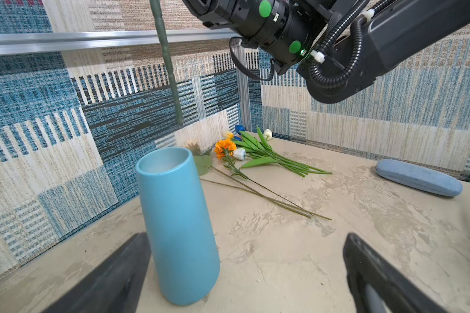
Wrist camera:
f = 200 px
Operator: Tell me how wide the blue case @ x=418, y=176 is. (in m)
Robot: 0.055 meters.
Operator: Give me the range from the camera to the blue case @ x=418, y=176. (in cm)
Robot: 47.1 centimeters.
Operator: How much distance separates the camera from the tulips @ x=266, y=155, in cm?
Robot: 66.9 centimeters.
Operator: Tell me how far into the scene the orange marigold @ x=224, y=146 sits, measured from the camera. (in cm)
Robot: 68.1 centimeters.
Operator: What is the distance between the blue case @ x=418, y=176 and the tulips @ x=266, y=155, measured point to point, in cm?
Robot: 39.0 centimeters.
